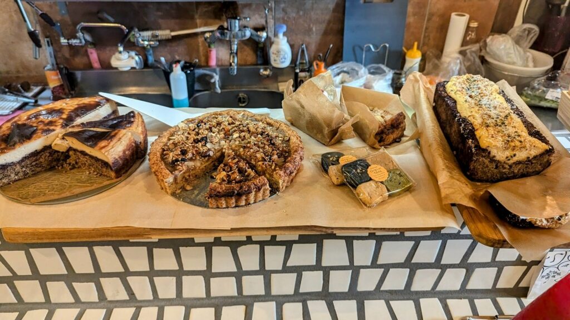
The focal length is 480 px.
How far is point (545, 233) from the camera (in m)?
0.676
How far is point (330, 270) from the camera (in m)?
0.821
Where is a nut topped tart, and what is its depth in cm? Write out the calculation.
Pixel: (232, 155)
Edge pixels: (148, 158), (303, 155)
Size in pixels = sqrt((303 - 148)**2 + (158 - 155)**2) = 155 px
Actual size ~ 25.6 cm
Distance from the camera = focal length * actual size / size in pixels = 480 * 25.6 / 155 = 79.3 cm
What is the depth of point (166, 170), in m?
0.749
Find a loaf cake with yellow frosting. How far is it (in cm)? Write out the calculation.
Pixel: (489, 130)
Edge pixels: (438, 84), (536, 174)
Size in pixels = sqrt((536 - 438)**2 + (174 - 84)**2) = 133 px
Actual size ~ 21.4 cm
Distance from the camera = focal length * actual size / size in pixels = 480 * 21.4 / 133 = 77.2 cm
